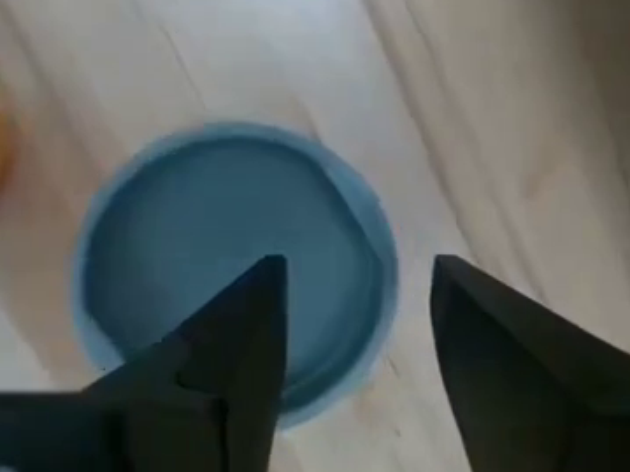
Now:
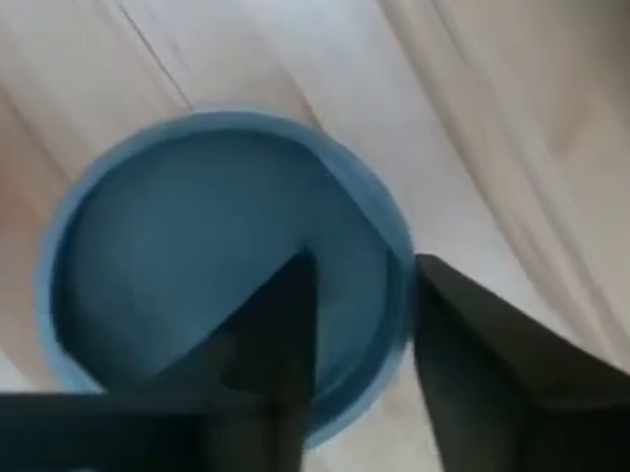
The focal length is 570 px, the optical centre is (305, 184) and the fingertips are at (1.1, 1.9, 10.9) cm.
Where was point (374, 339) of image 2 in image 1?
[355, 335]
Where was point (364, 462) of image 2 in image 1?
[331, 455]
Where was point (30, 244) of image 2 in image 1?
[63, 231]
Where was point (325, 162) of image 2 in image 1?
[328, 174]
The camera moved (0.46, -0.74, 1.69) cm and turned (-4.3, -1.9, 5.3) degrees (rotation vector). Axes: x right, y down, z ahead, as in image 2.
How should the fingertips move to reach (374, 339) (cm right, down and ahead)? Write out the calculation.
Same point in image 1: (355, 335)
Lens distortion: small
With the camera's turn undone = (355, 335) rotated by (4.3, 1.9, -5.3) degrees = (385, 285)
Disparity in y = 285 - 339 = -54 px
Pixels from centre = 285 - 184 = 101 px
Depth = (focal length × move down - pixels from centre × move ahead) / disparity = (570 × (-0.74) - 101 × 1.69) / (-54) = (-421.8 - 170.69) / (-54) = -592.49 / (-54) = 11.0 cm
Right of the camera = (x - centre x) × depth / focal length = (374 - 305) × 11.0 / 570 = 1.3 cm
Down from the camera = (y - centre y) × depth / focal length = (339 - 184) × 11.0 / 570 = 3.0 cm
Offset = (right, down, depth) - fingertips = (1.3, 3.0, 11.0) - (1.1, 1.9, 10.9) = (0.2, 1.1, 0.1) cm
If I closed now, would that point be between the fingertips? maybe
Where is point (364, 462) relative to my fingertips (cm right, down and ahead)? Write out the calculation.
Same point in image 1: (331, 455)
Lens distortion: small
With the camera's turn undone = (331, 455) rotated by (4.3, 1.9, -5.3) degrees = (371, 401)
Disparity in y = 401 - 462 = -61 px
Pixels from centre = 401 - 184 = 217 px
Depth = (focal length × move down - pixels from centre × move ahead) / disparity = (570 × (-0.74) - 217 × 1.69) / (-61) = (-421.8 - 366.73) / (-61) = -788.53 / (-61) = 12.9 cm
Right of the camera = (x - centre x) × depth / focal length = (364 - 305) × 12.9 / 570 = 1.3 cm
Down from the camera = (y - centre y) × depth / focal length = (462 - 184) × 12.9 / 570 = 6.3 cm
Offset = (right, down, depth) - fingertips = (1.3, 6.3, 12.9) - (1.1, 1.9, 10.9) = (0.2, 4.4, 2.0) cm
If I closed now, would that point be between the fingertips? no
